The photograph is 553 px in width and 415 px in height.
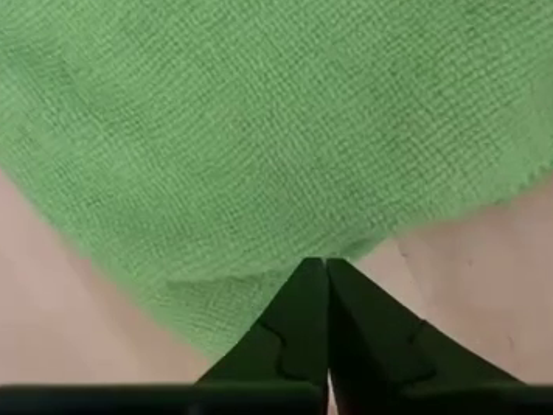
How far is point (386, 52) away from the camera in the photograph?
12.0 centimetres

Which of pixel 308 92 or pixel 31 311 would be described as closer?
pixel 308 92

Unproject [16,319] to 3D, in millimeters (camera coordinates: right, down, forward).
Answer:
(-84, 36, 164)

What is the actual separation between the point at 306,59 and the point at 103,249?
0.079 meters

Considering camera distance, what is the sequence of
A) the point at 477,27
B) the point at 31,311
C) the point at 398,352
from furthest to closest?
the point at 31,311 → the point at 477,27 → the point at 398,352

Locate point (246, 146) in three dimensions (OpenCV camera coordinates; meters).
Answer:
(-0.008, -0.016, 0.131)

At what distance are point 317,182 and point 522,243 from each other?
0.187ft

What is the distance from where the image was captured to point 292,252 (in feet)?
0.450

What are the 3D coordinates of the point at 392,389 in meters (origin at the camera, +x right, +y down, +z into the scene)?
(0.014, 0.022, 0.062)

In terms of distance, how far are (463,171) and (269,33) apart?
59mm

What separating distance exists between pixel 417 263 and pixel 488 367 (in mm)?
75

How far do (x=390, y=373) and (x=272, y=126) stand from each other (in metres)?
0.079

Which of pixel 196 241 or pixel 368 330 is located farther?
pixel 196 241

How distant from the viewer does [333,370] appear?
0.298 feet

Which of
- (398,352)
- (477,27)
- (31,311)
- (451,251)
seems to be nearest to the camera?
(398,352)

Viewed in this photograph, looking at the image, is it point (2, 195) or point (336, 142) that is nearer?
point (336, 142)

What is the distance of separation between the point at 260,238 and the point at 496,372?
82mm

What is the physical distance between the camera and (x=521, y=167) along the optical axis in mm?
121

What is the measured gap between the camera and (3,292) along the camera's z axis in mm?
162

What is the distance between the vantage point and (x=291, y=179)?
13.1cm

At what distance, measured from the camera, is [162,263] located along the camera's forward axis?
0.473 ft

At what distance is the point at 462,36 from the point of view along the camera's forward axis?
0.379 ft

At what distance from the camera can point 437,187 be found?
12.5cm
